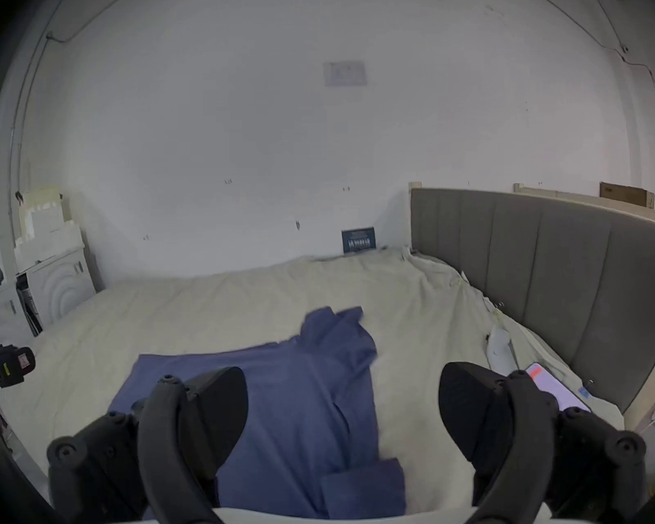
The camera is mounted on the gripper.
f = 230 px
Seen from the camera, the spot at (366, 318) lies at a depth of 22.9 in.
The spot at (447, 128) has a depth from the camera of 41.7 in.
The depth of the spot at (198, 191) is 43.9 in.
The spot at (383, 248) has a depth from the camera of 46.1 in.
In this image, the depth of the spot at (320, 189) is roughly 45.3 in.
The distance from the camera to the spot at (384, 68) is 37.5 in.
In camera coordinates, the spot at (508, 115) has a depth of 40.0 in.
